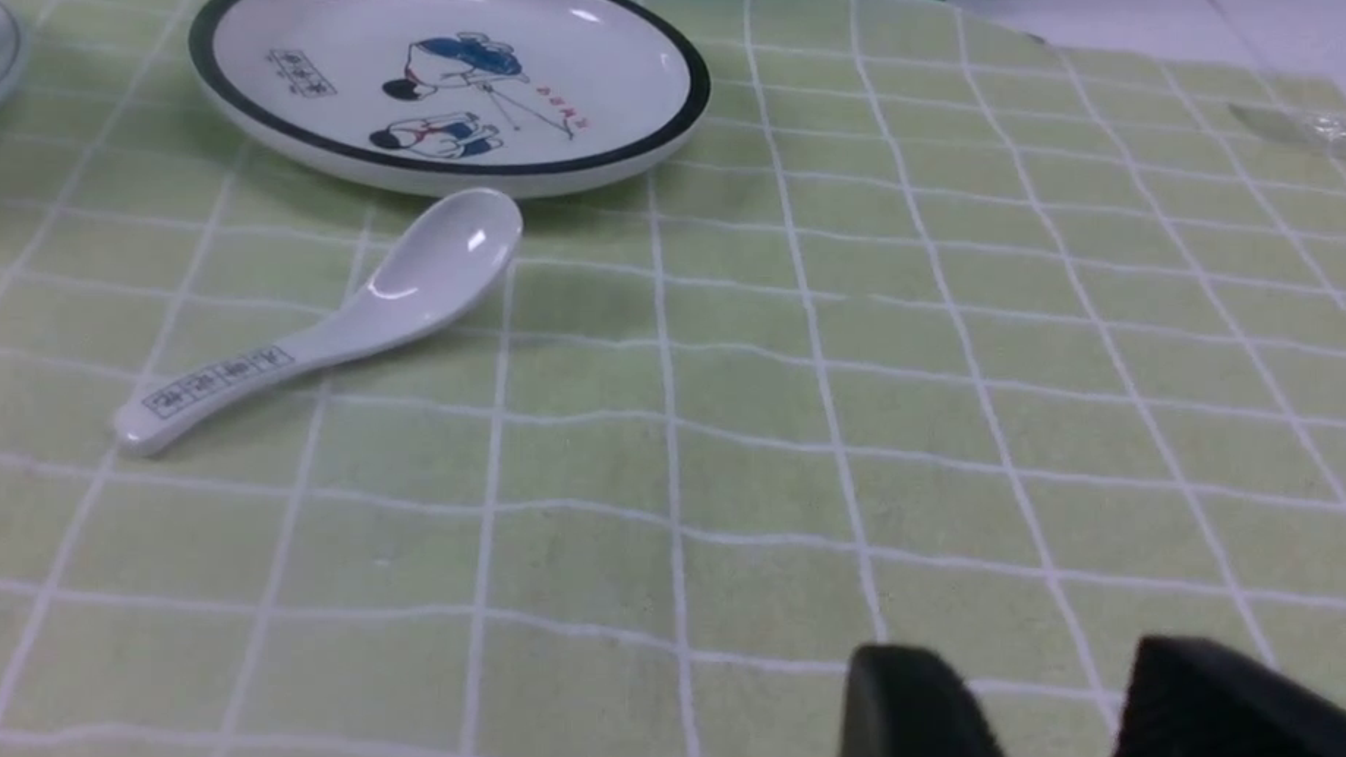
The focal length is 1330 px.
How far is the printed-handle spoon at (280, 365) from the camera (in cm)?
37.2
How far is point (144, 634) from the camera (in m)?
0.29
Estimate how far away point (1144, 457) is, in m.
0.38
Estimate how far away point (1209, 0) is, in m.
0.69
